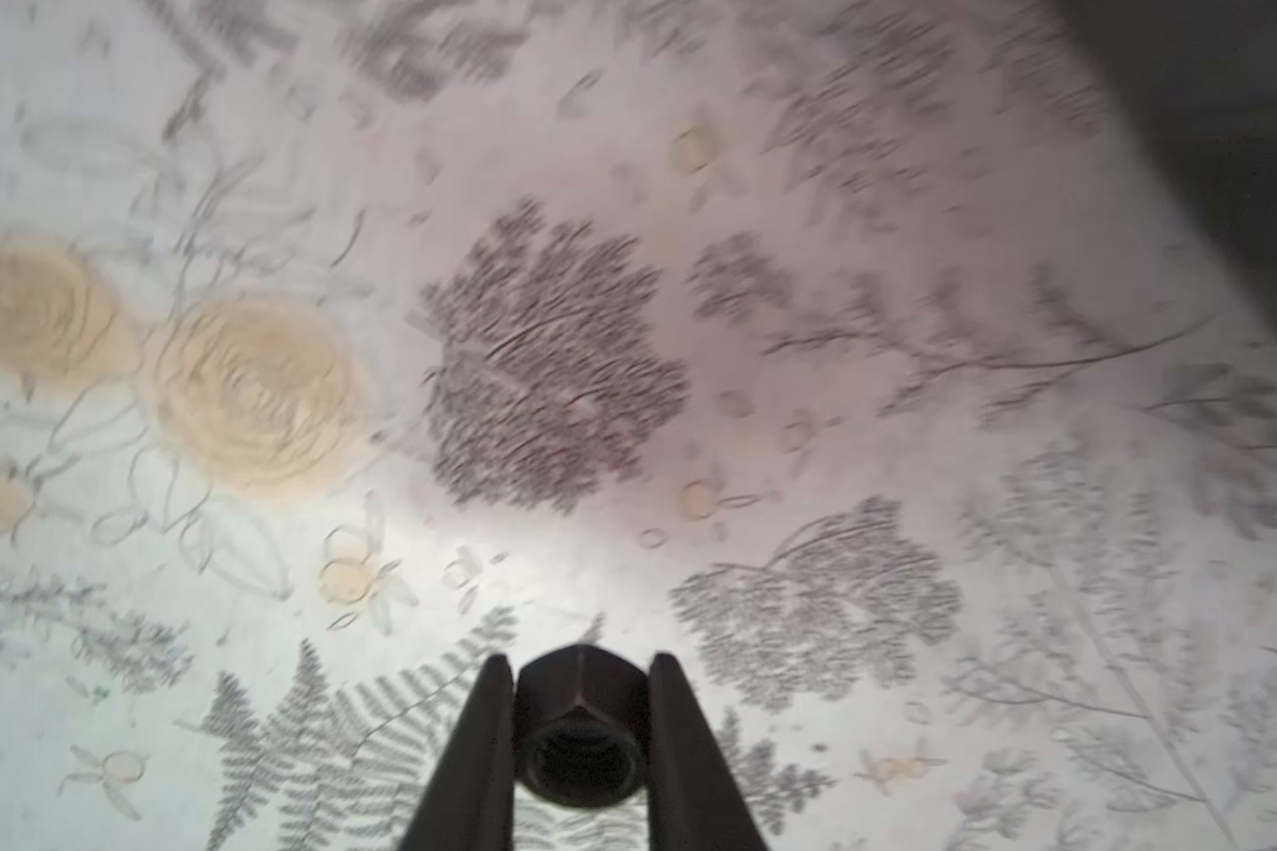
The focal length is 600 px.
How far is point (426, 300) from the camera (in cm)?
12.4
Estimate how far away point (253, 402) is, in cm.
12.4
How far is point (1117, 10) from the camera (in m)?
0.13
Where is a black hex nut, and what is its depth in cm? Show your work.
Location: (578, 685)
Endpoints: (515, 726), (648, 726)
Apparent size = 648 - 515 = 133 px
True size ~ 1.8 cm
Depth = focal length * true size / apparent size = 600 * 1.8 / 133 = 8.1 cm
